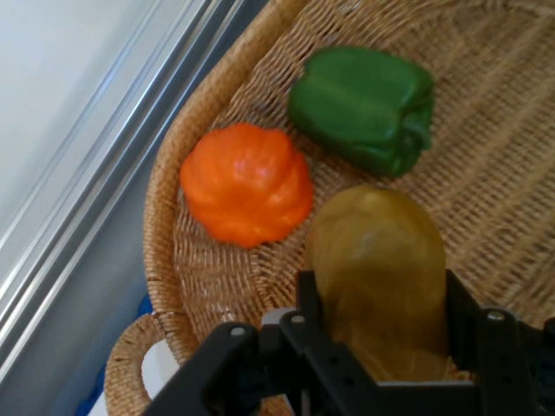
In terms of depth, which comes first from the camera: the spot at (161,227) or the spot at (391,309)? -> the spot at (391,309)
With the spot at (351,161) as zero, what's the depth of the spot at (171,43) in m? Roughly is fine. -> 0.11 metres
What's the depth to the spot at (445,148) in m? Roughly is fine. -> 0.34 metres
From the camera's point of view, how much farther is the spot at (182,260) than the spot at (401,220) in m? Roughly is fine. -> 0.18 metres
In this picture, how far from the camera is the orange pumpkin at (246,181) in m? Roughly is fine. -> 0.31 metres
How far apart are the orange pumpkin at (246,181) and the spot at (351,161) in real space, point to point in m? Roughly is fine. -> 0.07 metres
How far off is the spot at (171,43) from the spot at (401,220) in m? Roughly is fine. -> 0.35 metres
